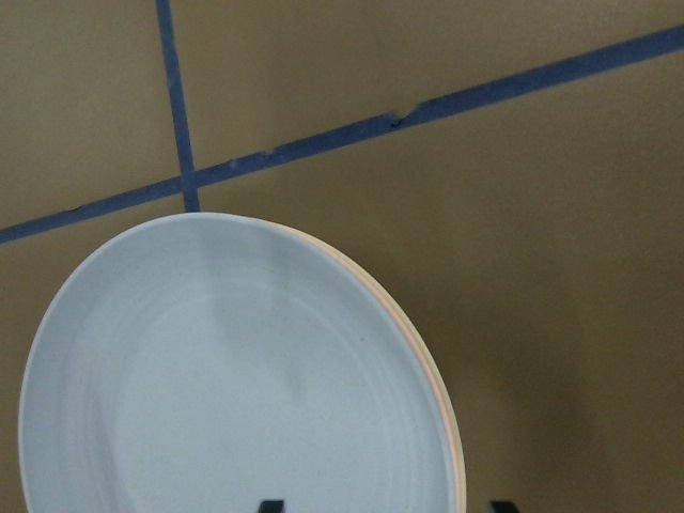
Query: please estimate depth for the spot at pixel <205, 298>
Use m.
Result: 0.257 meters or so.
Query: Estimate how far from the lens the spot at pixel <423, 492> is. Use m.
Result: It's 0.214 meters away.
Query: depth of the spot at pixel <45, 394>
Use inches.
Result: 10.8 inches or so.
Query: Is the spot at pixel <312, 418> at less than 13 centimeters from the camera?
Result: Nope
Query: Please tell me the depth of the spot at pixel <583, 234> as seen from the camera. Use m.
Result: Depth: 0.208 meters.
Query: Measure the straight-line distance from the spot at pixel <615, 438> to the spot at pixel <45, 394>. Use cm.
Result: Estimated: 28.6 centimeters.
